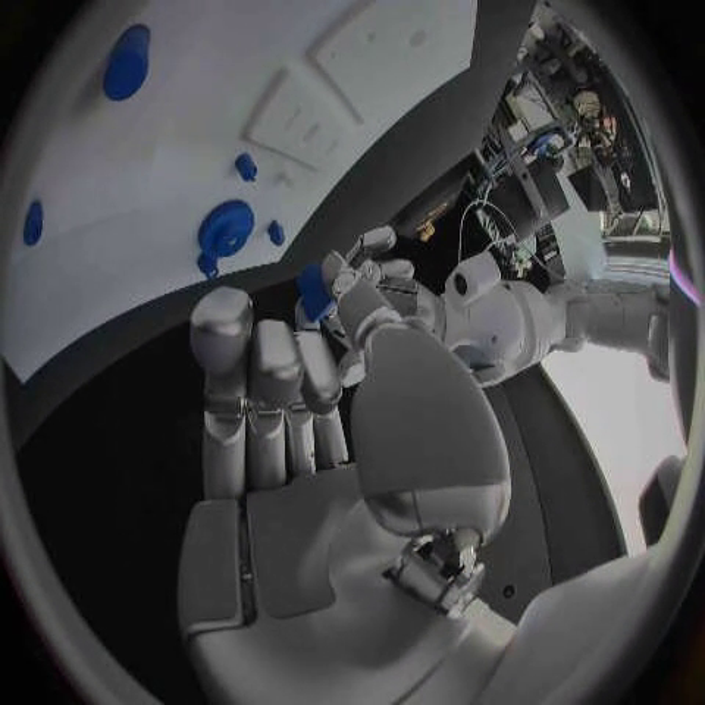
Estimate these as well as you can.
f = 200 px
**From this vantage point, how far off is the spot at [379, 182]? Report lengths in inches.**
Around 12.9 in

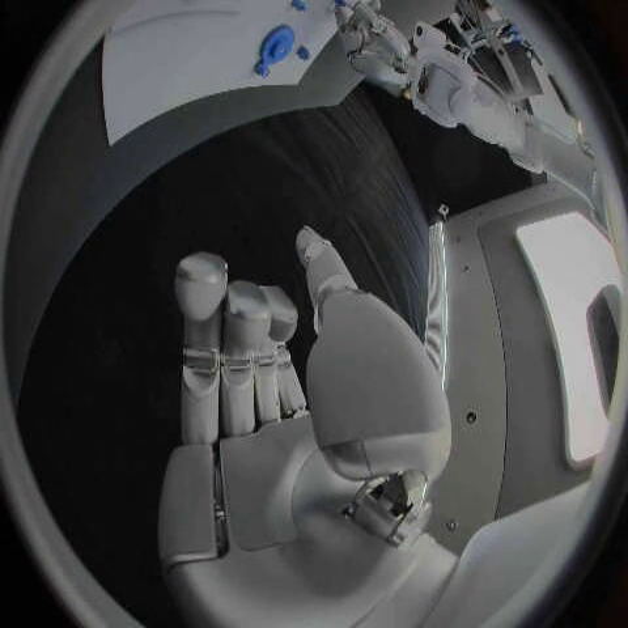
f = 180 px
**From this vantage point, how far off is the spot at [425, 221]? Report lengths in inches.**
Around 91.3 in

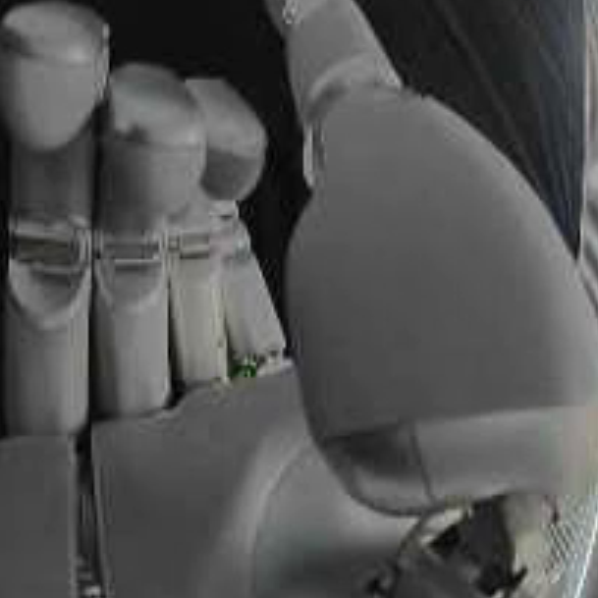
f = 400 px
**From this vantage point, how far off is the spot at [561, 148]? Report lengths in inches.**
Around 54.7 in

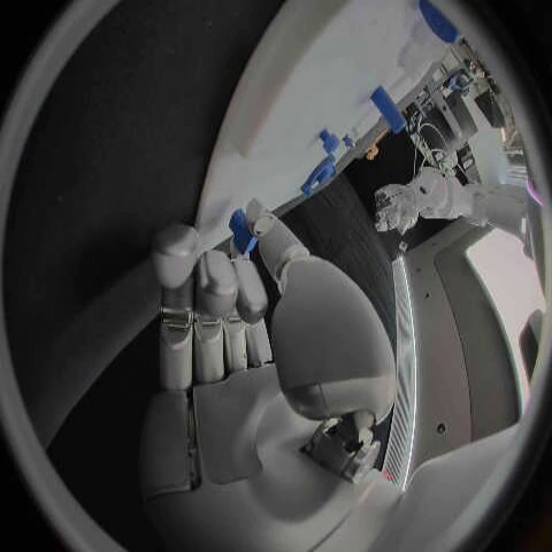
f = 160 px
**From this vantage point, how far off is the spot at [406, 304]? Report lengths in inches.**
Around 66.8 in

